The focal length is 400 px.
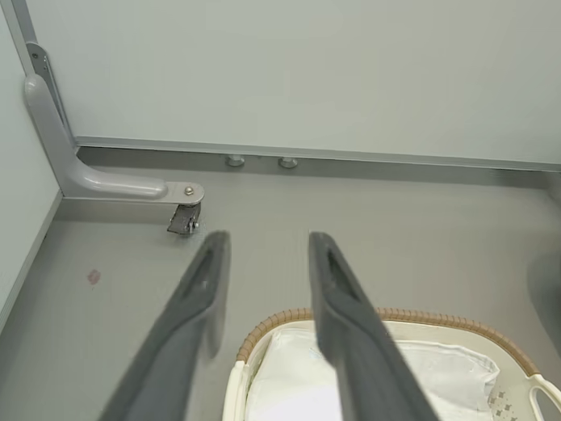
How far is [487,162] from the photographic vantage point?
762 mm

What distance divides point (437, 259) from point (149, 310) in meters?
0.467

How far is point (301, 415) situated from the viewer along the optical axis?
0.405 metres

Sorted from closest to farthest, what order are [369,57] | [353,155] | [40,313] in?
[40,313] → [369,57] → [353,155]

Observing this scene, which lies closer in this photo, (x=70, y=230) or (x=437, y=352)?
(x=437, y=352)

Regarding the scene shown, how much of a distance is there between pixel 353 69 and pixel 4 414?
65.1 centimetres

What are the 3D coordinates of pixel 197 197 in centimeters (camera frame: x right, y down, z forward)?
(-12.6, -2.0, 59.8)

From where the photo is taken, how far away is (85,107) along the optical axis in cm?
61.4

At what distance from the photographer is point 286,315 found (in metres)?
0.387

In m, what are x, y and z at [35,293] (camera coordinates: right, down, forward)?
(-0.346, 0.118, 0.531)

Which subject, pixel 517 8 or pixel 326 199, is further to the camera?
pixel 326 199

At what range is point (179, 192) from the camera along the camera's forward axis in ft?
1.968

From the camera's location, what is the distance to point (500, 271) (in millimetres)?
665

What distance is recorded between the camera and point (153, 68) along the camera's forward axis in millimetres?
581

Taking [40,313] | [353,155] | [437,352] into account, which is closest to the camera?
[437,352]

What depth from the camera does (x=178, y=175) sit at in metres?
0.737

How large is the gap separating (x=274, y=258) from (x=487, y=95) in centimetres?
43.7

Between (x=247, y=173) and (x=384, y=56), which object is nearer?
(x=384, y=56)

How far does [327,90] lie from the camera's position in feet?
2.078

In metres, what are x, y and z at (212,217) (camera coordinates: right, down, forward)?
(-0.116, 0.012, 0.673)

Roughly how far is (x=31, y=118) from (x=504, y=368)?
0.604 m

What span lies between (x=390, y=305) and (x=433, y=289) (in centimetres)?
8.6

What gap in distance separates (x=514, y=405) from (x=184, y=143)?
1.915 ft
